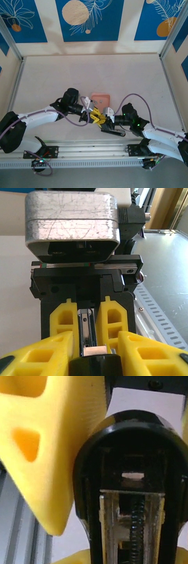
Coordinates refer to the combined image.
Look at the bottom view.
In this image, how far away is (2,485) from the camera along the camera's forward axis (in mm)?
338

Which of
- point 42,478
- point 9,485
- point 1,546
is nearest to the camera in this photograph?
point 42,478

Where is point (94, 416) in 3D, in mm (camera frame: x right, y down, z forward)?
(0, -15, 79)

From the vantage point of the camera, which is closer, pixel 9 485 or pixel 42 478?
pixel 42 478

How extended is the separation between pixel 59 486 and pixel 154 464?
0.80 inches

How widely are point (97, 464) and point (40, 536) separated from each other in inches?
8.91

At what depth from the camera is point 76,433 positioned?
0.061 metres

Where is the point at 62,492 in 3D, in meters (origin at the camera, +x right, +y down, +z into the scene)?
(-0.006, 0.004, 0.056)

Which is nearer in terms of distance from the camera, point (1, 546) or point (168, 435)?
point (168, 435)

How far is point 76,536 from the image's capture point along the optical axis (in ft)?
0.862

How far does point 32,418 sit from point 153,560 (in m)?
0.040

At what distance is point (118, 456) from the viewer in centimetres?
6.0

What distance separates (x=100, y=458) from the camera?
0.061m

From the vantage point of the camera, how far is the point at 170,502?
60 millimetres

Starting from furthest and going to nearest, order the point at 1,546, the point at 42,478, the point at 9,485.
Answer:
the point at 9,485, the point at 1,546, the point at 42,478

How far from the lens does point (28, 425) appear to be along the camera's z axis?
0.051m

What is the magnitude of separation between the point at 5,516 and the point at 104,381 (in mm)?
243

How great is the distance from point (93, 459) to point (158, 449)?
1.5 cm

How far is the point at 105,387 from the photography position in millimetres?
94

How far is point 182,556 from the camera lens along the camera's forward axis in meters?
0.081

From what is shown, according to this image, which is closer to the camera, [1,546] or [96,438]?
[96,438]

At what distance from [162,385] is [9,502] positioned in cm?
24.6

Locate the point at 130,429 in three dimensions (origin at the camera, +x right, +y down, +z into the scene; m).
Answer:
(0.007, -0.008, 0.055)
